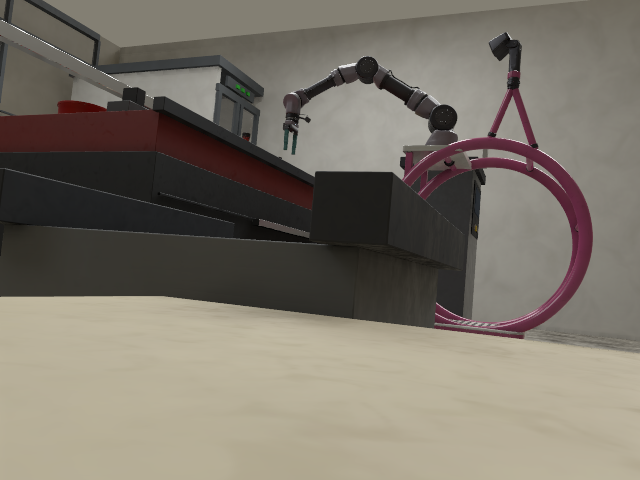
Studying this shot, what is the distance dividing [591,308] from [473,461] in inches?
272.76

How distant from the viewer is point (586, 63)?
6.51 metres

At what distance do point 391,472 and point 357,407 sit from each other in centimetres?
5.0

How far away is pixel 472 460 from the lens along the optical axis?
115 millimetres

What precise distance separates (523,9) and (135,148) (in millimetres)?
6748

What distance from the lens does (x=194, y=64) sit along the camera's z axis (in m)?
7.10

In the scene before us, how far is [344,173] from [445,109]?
81.30 inches

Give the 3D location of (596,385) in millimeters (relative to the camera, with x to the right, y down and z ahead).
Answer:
(120, 63, 231)

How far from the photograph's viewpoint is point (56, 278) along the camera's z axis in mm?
694

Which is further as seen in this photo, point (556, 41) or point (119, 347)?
point (556, 41)

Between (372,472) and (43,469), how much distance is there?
5.9cm

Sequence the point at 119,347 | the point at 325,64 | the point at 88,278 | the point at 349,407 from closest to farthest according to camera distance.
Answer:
the point at 349,407 → the point at 119,347 → the point at 88,278 → the point at 325,64

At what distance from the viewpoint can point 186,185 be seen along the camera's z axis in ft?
5.27

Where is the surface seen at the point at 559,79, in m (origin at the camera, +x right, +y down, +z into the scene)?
(2.982, -1.998, 6.606)

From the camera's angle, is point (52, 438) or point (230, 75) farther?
point (230, 75)

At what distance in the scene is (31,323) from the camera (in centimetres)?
26.6

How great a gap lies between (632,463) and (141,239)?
0.60 metres

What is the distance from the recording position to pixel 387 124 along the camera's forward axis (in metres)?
7.38

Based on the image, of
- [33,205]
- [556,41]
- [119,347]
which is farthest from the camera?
[556,41]

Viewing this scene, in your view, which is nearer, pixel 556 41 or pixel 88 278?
pixel 88 278

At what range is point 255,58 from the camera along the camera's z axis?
8.29m

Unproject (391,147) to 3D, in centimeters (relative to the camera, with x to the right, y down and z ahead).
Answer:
(98.8, -127.8, 733.1)

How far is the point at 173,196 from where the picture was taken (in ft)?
5.03
